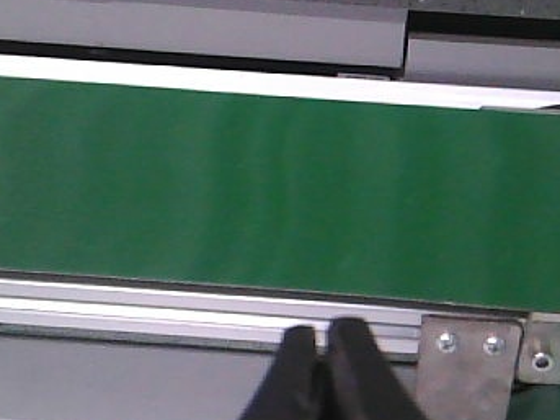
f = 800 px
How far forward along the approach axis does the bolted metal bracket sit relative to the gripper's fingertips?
13.7 cm
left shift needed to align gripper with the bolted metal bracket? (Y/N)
N
